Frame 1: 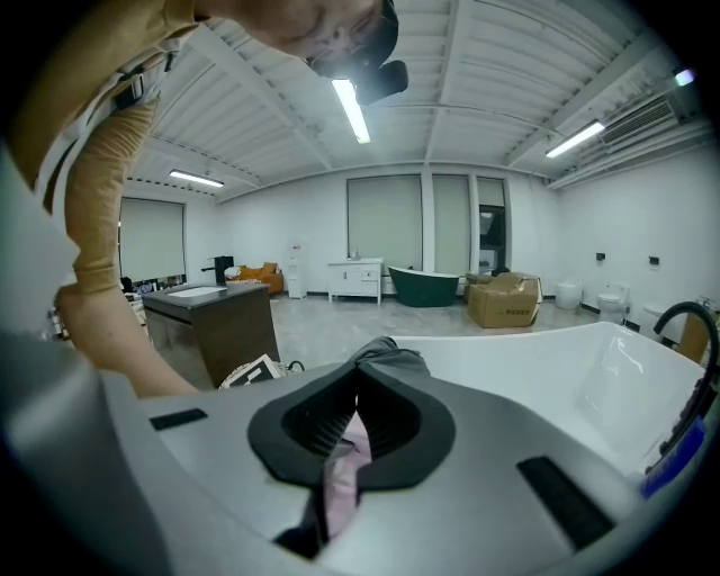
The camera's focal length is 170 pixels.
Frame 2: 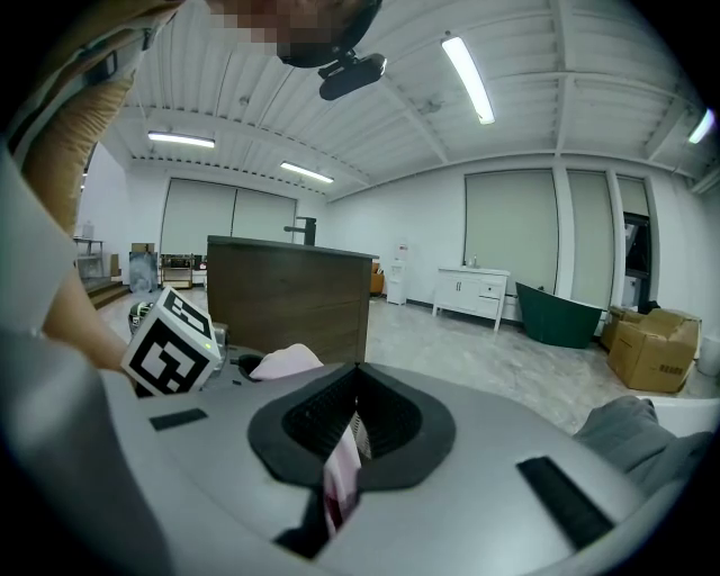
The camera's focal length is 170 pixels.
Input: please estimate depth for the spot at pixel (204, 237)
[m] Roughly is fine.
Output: About 3.3 m
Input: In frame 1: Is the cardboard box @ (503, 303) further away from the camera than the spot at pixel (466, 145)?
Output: No
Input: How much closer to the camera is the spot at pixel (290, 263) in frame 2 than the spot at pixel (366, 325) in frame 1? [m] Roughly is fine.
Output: 1.8 m
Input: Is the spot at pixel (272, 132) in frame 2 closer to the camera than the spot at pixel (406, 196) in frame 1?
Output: Yes
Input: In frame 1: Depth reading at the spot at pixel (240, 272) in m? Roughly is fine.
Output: About 3.9 m
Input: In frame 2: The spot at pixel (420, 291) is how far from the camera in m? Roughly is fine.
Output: About 3.2 m
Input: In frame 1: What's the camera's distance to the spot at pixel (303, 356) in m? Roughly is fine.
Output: About 1.5 m
